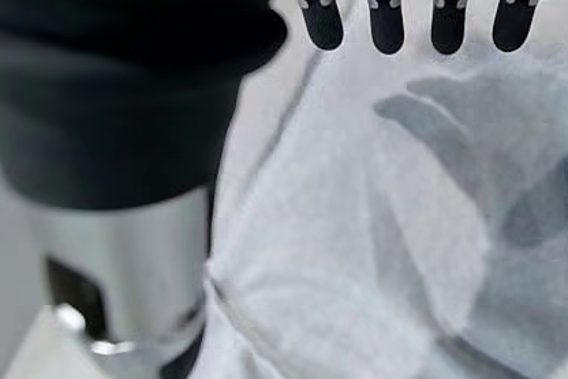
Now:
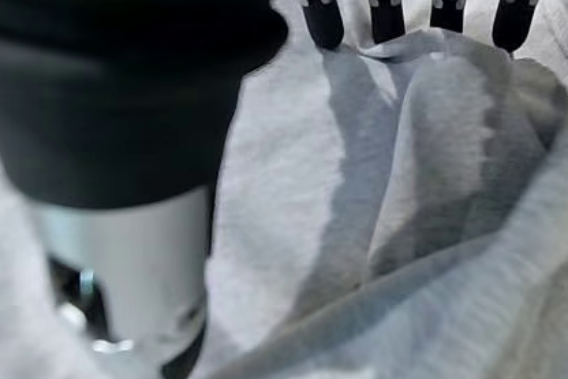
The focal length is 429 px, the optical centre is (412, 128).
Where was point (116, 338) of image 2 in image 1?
on the gripper
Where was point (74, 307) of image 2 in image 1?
on the gripper
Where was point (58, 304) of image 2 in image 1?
on the gripper
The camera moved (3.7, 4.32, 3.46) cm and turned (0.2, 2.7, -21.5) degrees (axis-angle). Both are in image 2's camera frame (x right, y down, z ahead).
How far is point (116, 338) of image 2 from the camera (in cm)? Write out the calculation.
Match in image 1: it moves with the camera, so can't triangulate
Depth ~ 6.5 cm
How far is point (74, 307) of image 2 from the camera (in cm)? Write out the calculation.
Match in image 1: it moves with the camera, so can't triangulate
Depth ~ 6.2 cm
